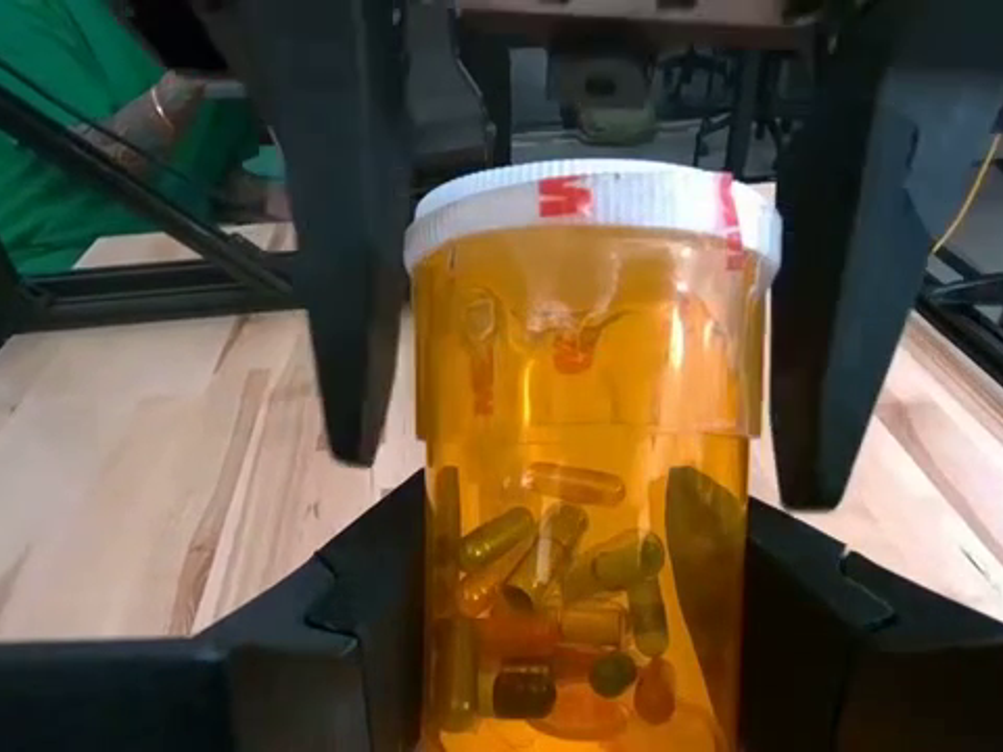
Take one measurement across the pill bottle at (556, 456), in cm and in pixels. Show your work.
Actual size: about 3.8 cm
Edges: (427, 456), (747, 456)
Size in pixels = 747 - 427 = 320 px
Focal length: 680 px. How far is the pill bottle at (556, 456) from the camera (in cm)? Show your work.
Distance = focal length * actual size / size in pixels = 680 * 3.8 / 320 = 8.1 cm
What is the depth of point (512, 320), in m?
0.079
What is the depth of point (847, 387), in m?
0.087
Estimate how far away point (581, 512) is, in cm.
7.5
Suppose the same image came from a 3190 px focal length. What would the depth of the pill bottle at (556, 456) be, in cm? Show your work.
Distance = focal length * actual size / size in pixels = 3190 * 3.8 / 320 = 37.9 cm
